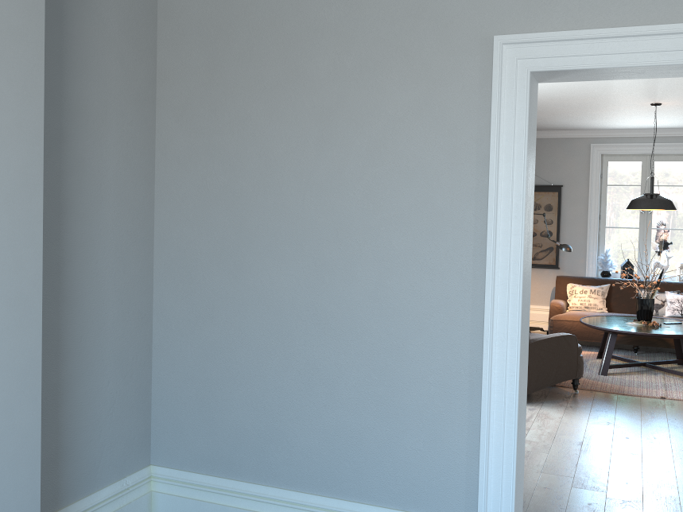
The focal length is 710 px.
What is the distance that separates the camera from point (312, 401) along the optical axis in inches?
117

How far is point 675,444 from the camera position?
4837mm

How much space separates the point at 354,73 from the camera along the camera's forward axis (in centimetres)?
282

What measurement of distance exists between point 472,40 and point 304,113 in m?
0.74

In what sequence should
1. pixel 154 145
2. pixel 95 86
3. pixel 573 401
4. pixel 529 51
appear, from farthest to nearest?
pixel 573 401
pixel 154 145
pixel 95 86
pixel 529 51

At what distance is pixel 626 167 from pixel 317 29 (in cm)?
735

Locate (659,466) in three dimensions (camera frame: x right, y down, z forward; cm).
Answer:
(200, 132, 439)

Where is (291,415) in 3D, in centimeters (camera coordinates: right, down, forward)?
(-21, 67, 300)

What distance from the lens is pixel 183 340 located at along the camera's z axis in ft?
10.5

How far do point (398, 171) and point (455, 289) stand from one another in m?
0.51

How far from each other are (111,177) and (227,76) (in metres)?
0.65

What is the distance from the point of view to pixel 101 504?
2972mm

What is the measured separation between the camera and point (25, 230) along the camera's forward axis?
2223 millimetres

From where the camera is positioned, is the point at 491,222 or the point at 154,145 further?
the point at 154,145

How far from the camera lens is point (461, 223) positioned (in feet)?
8.79

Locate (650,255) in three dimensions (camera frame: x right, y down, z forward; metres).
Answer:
(4.03, 0.00, 9.06)

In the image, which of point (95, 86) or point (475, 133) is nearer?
point (475, 133)

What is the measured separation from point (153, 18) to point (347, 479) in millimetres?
2171

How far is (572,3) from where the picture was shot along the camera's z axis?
97.8 inches

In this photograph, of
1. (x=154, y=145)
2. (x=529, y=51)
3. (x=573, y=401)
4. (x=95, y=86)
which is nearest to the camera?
(x=529, y=51)

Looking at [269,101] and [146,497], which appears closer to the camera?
[269,101]

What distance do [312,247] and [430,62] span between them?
2.89 feet

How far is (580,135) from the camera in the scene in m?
9.27
